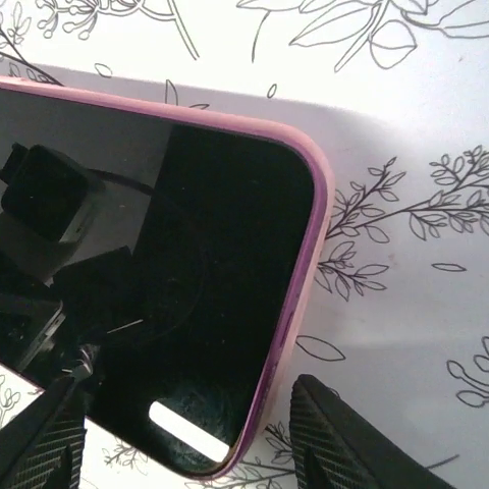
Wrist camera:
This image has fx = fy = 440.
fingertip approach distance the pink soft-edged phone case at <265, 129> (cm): 1.8
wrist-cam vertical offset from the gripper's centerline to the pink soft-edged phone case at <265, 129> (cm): up 5.5
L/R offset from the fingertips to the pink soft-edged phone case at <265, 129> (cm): right 1.4
